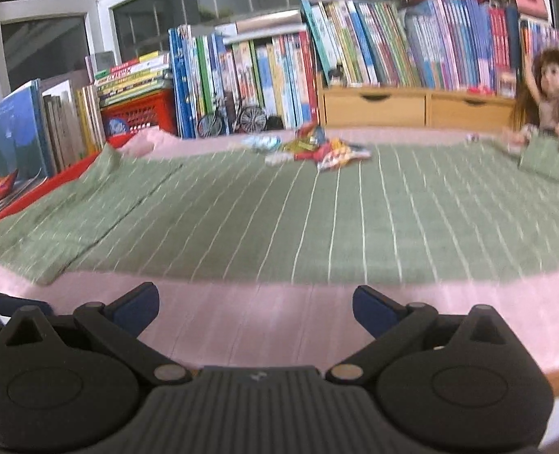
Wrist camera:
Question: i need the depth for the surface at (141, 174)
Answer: It's roughly 50.4 cm from the lens.

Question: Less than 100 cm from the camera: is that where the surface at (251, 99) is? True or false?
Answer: true

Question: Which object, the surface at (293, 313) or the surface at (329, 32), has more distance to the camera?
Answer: That would be the surface at (329, 32).

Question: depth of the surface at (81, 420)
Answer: That's 3.6 cm.

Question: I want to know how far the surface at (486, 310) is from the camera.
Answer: The surface at (486, 310) sits about 7.8 cm away.

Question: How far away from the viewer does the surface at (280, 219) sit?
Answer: About 32.3 cm.

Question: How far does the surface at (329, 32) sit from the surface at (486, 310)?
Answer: Just about 70.1 cm.

